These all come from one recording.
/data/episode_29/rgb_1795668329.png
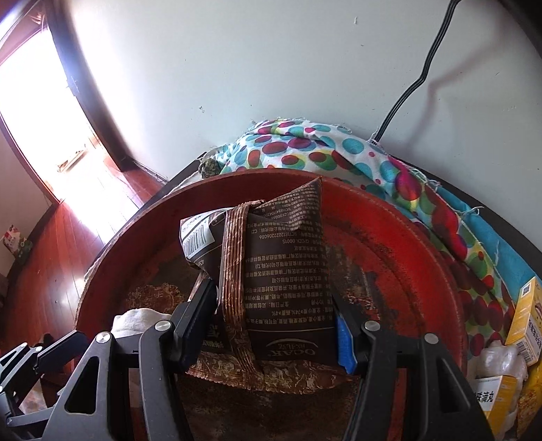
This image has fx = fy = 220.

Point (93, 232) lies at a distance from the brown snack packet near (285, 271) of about 68 inches.
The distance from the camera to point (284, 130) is 10 inches.
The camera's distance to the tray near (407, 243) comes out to 6 inches.
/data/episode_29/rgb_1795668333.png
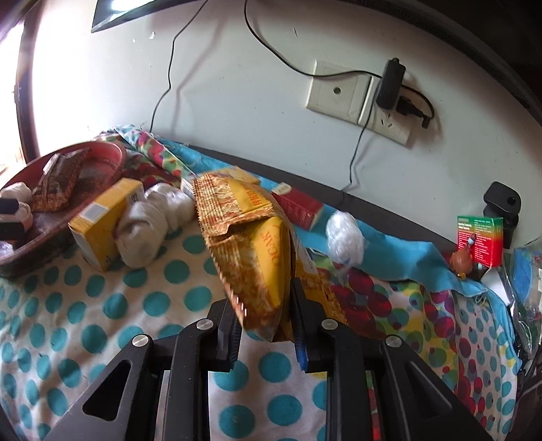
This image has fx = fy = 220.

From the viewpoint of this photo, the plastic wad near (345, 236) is 8 inches away.
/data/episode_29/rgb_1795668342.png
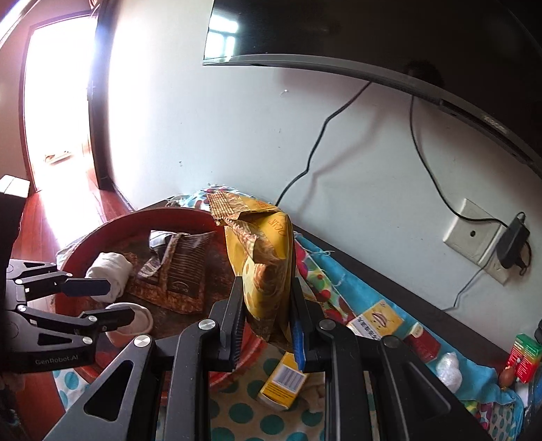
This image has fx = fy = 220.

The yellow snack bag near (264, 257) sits 3 inches from the camera.
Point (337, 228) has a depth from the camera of 16 inches.
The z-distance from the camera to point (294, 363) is 7 inches.
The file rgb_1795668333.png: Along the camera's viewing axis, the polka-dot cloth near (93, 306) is 5 inches out.
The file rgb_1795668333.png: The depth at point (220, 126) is 15 inches.
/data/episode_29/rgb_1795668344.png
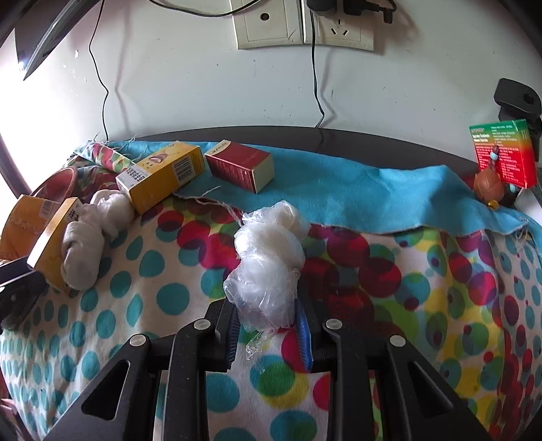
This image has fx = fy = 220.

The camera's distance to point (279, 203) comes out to 5 inches.
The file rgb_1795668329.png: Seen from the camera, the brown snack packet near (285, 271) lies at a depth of 4 inches.
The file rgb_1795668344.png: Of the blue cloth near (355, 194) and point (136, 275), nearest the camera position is point (136, 275).
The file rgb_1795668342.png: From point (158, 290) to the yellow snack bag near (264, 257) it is 9 inches.
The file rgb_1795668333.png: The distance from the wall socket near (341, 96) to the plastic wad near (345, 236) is 9 inches.
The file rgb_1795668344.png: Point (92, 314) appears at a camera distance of 5 inches.
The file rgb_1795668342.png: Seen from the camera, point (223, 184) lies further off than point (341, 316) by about 11 inches.
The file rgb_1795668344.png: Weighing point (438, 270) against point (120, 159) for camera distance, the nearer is point (438, 270).
